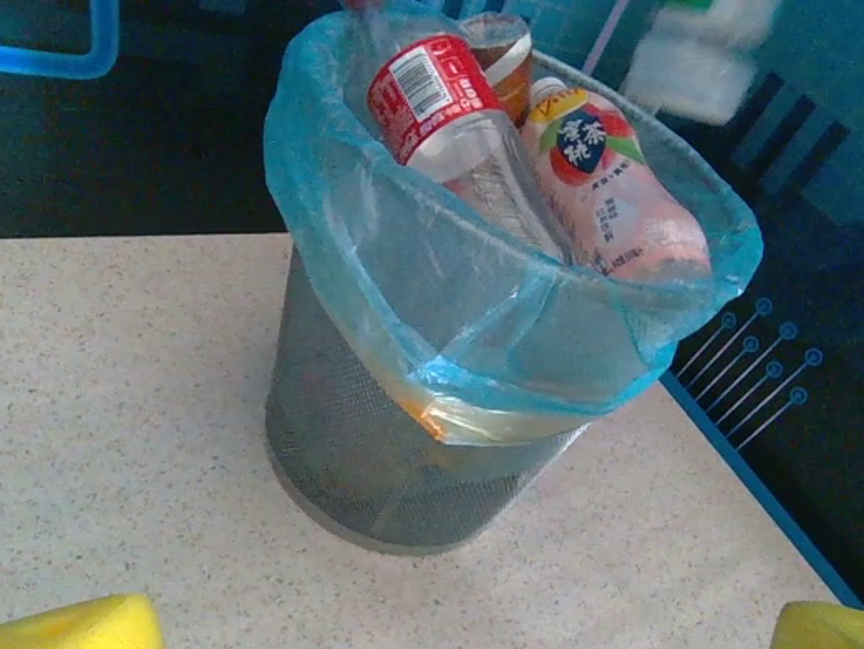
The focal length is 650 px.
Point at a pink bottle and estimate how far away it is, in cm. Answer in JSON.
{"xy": [640, 236], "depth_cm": 31.5}
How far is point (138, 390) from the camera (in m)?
0.484
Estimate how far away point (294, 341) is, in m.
0.387
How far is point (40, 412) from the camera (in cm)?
44.4
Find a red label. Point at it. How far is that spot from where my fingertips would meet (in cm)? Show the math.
Where the fingertips would meet: at (463, 635), depth ≈ 9.3 cm
Red label: at (433, 83), depth ≈ 31.2 cm
Forward = object depth - fingertip depth = 31.2 - 9.3 = 21.9 cm
Right of the fingertips ≈ -1.1 cm
Down from the fingertips ≈ -18.6 cm
Distance = sqrt(forward^2 + right^2 + down^2) = sqrt(21.9^2 + (-1.1)^2 + (-18.6)^2) = 28.8 cm
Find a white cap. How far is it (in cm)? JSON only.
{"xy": [544, 87], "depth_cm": 40.8}
